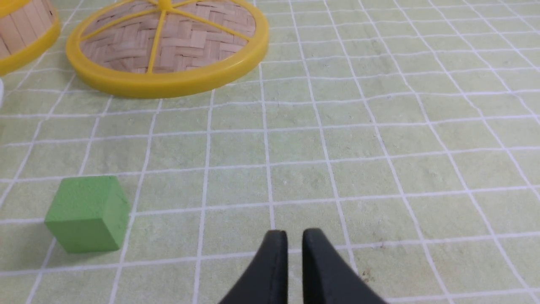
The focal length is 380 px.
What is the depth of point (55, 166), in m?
0.305
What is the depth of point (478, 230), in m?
0.257
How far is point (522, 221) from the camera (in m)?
0.261
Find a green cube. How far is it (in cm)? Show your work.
Pixel: (86, 213)
Endpoints: (85, 176), (89, 252)
Span in pixels = √((89 - 85)² + (252 - 176)²) = 76 px
Real span ≈ 4.8 cm
Distance = focal length × real span / span in pixels = 380 × 4.8 / 76 = 24.0 cm
